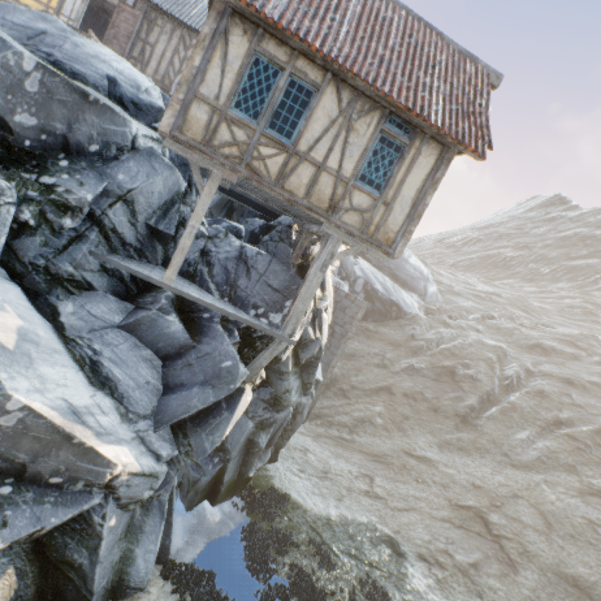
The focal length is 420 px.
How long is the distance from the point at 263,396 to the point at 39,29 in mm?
11855

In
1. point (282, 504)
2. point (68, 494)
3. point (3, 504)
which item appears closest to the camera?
point (3, 504)

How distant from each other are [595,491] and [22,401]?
26178 millimetres

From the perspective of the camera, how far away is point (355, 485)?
18.8 meters

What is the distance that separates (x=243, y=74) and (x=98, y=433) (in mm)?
7945

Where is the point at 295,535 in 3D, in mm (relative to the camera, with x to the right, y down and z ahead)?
(-189, 8245, 14553)

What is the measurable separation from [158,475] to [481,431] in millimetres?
22198

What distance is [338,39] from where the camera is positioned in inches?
367

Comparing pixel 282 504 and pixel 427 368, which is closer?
pixel 282 504

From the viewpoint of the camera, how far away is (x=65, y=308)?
891 centimetres

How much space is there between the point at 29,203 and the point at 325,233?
22.4ft

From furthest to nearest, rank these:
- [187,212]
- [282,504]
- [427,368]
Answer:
1. [427,368]
2. [282,504]
3. [187,212]

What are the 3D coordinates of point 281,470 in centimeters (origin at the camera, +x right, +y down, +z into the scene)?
(-87, 750, 1829)

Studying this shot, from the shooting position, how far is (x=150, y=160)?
1011 centimetres

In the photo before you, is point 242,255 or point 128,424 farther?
point 242,255

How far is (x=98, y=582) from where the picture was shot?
8.19 metres

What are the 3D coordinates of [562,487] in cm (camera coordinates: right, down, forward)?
(1341, 961, 2201)

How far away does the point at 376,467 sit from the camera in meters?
20.7

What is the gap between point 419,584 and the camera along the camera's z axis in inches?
554

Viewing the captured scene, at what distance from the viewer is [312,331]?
570 inches

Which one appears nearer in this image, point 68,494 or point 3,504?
point 3,504

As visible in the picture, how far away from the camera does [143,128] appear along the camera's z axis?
33.2 ft

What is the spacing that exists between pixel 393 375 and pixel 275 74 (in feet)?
79.8
